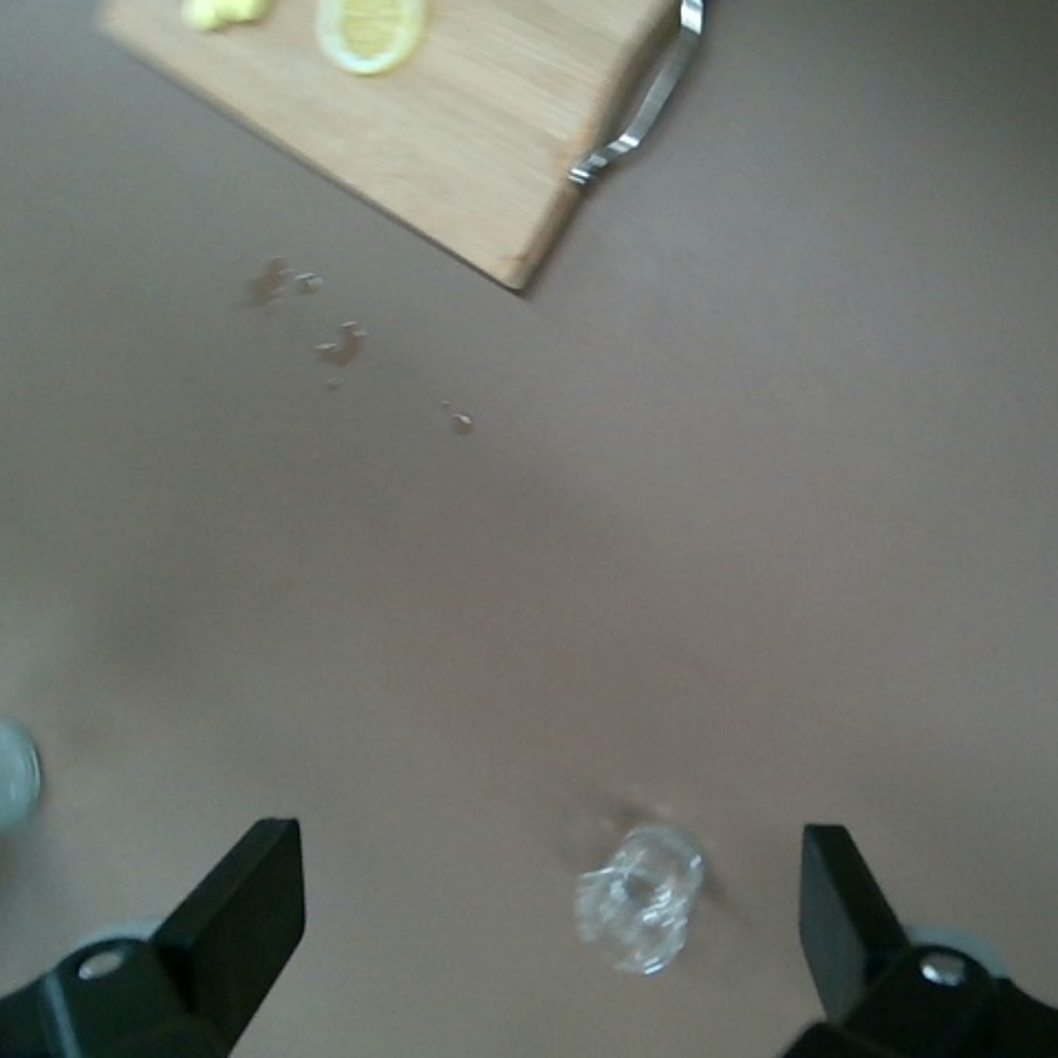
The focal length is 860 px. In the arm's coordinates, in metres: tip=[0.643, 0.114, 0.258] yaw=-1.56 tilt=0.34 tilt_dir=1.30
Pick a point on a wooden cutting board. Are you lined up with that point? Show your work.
Wooden cutting board: pixel (461, 142)
Going straight down, the gripper lands at: (765, 644)
Gap right in the picture ≈ -0.151 m
Gap up in the picture ≈ 0.255 m
Picture right, in the arm's axes = (cos(yaw), sin(yaw)) = (cos(-1.56), sin(-1.56)) = (0.011, -1.000)
Picture up, in the arm's axes = (-sin(yaw), cos(yaw)) = (1.000, 0.011)
Move = gap right × picture right + gap up × picture up = -0.151 × (0.011, -1.000) + 0.255 × (1.000, 0.011) = (0.253, 0.154) m
New position = tip + move = (0.643, 0.114) + (0.253, 0.154) = (0.896, 0.268) m
Distance to move = √(0.253² + 0.154²) = 0.296 m
Lined up (within 0.02 m)? 0.296 ≥ 0.02, so no
